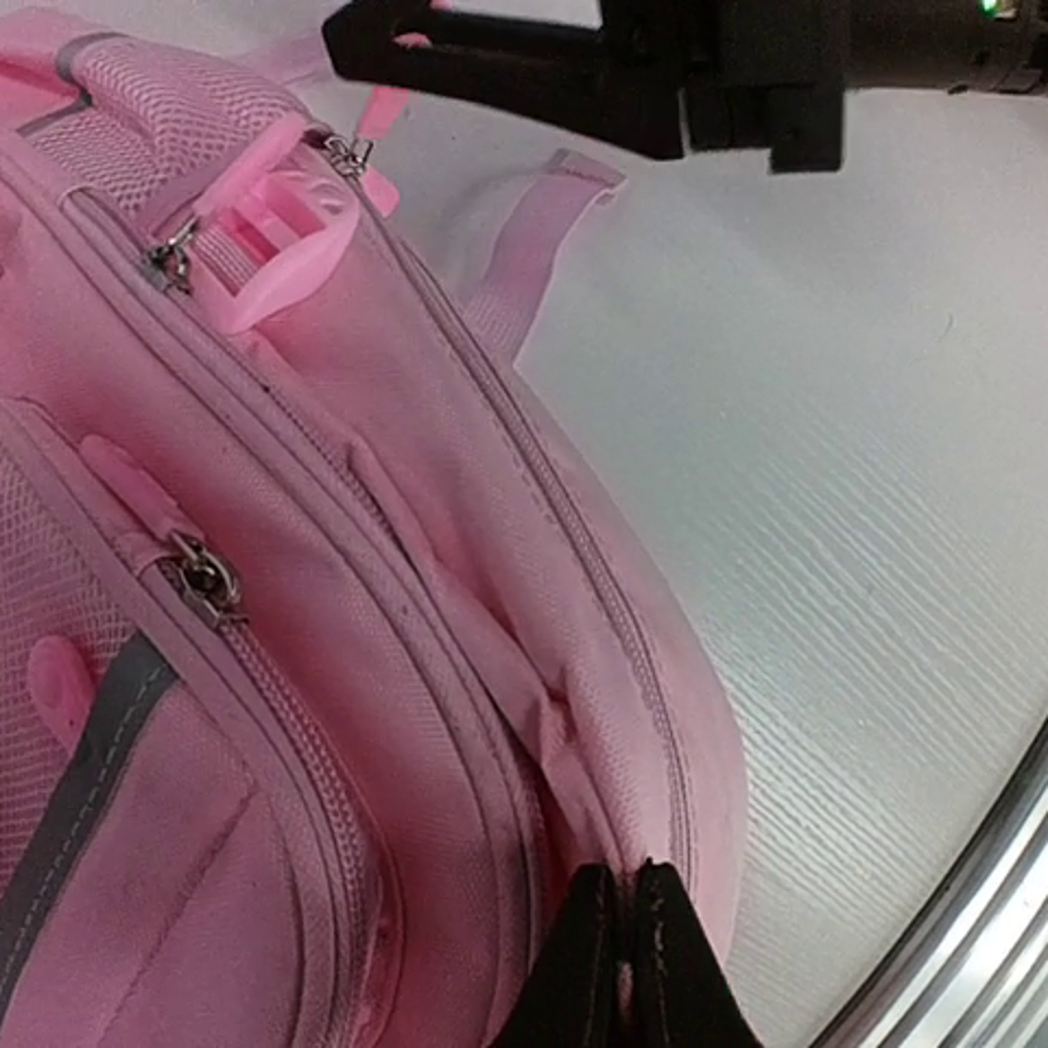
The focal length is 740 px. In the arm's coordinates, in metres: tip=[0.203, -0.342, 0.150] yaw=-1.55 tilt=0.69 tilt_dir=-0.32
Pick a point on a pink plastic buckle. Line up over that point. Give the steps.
Pink plastic buckle: pixel (295, 256)
Going straight down, the gripper lands at: (636, 886)
Error right in the picture ≈ -0.057 m
Error up in the picture ≈ 0.101 m
Picture right, in the arm's axes = (cos(yaw), sin(yaw)) = (cos(-1.55), sin(-1.55)) = (0.021, -1.000)
Picture up, in the arm's axes = (-sin(yaw), cos(yaw)) = (1.000, 0.021)
Move = error right · picture right + error up · picture up = -0.057 · (0.021, -1.000) + 0.101 · (1.000, 0.021) = (0.100, 0.059) m
New position = tip + move = (0.203, -0.342) + (0.100, 0.059) = (0.303, -0.283) m
Length of the move = √(0.100² + 0.059²) = 0.116 m
Already lined up (within 0.02 m)? 0.116 ≥ 0.02, so no
